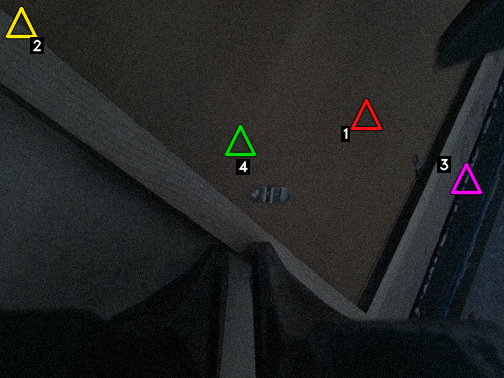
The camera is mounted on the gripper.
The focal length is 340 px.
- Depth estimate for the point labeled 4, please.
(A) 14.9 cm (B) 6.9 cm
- (A) 14.9 cm
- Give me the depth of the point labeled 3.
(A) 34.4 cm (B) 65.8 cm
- (A) 34.4 cm
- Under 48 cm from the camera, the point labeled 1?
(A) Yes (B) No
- (A) Yes
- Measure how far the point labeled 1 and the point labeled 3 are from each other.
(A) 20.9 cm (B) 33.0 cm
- (A) 20.9 cm
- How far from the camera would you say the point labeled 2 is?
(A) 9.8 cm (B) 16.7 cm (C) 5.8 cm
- (A) 9.8 cm
